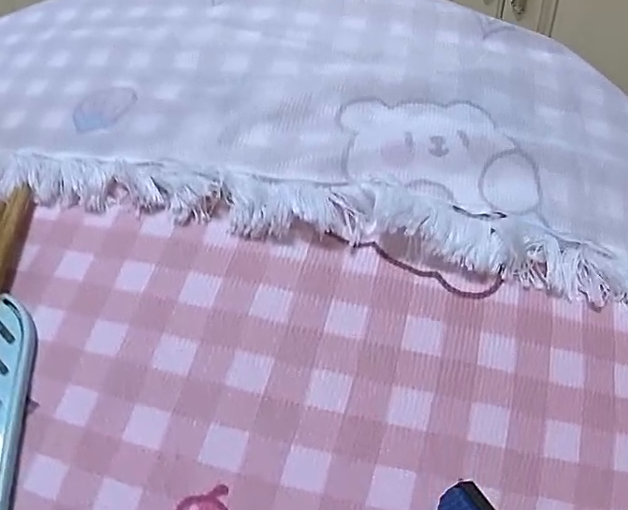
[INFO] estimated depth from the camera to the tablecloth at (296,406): 16 cm
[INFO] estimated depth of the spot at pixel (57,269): 19 cm
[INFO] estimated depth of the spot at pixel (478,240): 19 cm
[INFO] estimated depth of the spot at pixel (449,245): 19 cm
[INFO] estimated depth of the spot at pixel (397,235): 19 cm
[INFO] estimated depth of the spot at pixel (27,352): 17 cm
